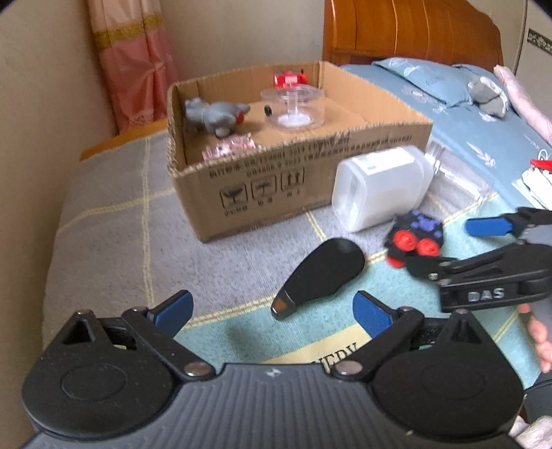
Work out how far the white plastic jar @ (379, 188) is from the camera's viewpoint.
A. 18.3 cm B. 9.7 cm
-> A
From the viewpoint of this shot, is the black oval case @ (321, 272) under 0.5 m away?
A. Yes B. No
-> A
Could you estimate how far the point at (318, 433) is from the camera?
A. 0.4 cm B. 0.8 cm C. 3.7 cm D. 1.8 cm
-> C
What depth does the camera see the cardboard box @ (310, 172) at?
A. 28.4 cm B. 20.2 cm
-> B
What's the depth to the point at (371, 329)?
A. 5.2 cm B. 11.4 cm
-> B
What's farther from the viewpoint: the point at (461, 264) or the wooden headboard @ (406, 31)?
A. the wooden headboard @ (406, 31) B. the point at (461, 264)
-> A
